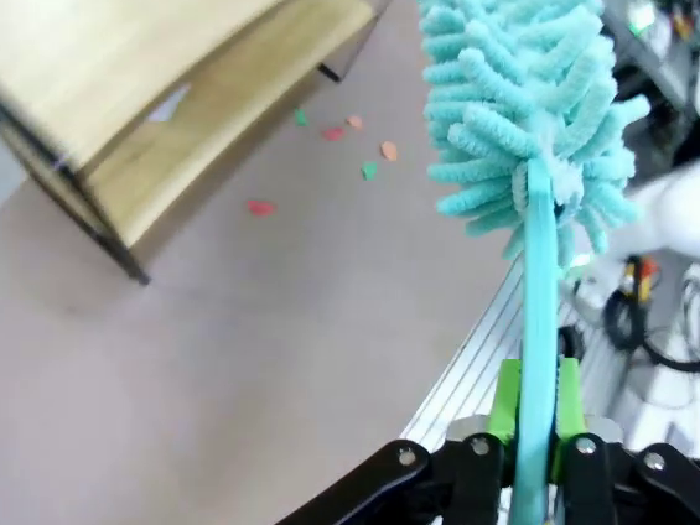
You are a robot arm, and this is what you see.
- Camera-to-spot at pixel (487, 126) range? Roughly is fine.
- 6 in.
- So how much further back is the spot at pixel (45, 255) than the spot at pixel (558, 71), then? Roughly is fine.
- 11 in.
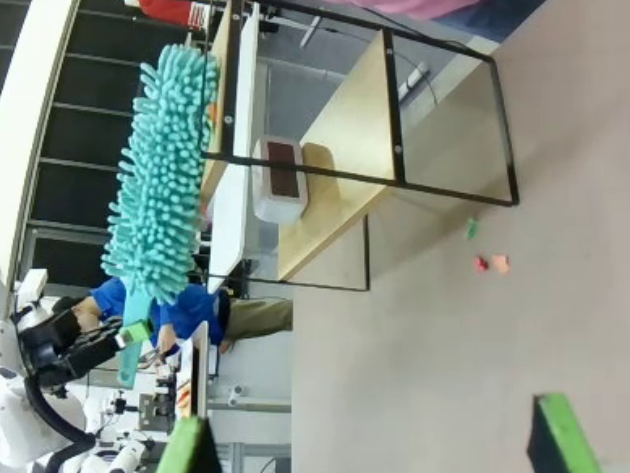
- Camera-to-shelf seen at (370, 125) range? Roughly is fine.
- 25 in.
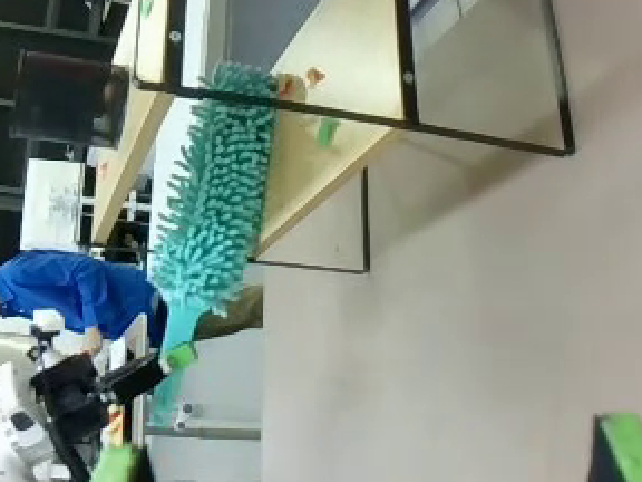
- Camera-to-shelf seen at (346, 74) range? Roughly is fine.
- 27 in.
